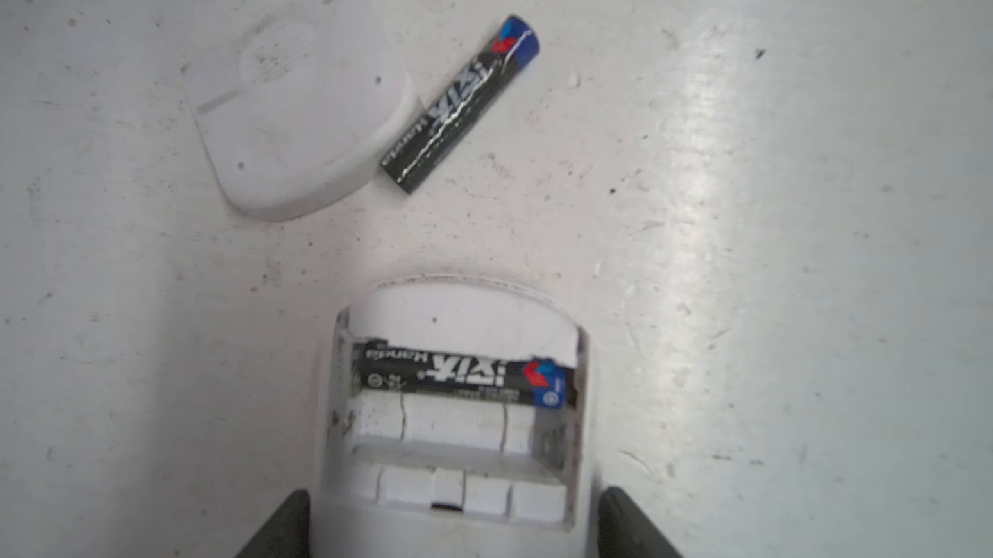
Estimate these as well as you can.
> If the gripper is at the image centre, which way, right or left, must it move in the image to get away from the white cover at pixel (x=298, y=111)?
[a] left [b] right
b
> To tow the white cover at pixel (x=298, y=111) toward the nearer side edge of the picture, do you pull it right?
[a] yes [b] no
b
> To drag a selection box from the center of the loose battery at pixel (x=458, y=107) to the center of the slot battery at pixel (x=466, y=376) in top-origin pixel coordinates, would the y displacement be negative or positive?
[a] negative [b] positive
b
